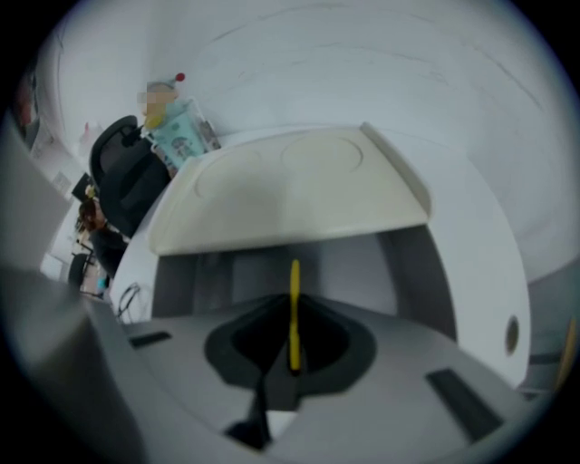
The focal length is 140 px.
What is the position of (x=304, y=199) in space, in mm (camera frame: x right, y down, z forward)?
(8, -20, 92)

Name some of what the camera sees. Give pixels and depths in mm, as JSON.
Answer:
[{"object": "box", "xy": [412, 271], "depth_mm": 99}]

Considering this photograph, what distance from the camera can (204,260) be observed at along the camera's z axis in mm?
149

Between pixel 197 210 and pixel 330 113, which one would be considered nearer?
pixel 197 210

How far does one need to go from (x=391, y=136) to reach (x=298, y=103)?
0.905ft

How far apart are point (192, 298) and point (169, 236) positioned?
8.2 centimetres

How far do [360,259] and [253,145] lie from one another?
0.18 m

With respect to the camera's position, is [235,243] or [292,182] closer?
[235,243]

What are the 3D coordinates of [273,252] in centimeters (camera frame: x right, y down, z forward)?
(-2.0, 2.6, 14.6)

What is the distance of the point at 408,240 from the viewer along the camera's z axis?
10.6 cm

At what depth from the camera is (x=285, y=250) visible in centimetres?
14.6

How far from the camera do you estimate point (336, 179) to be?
0.325 ft

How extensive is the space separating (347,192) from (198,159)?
0.19 m

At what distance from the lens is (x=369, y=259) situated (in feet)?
0.43

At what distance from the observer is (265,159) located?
0.12 meters

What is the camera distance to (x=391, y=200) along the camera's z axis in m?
0.08

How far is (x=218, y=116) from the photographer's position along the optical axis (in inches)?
14.66

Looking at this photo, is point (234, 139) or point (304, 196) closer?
point (304, 196)
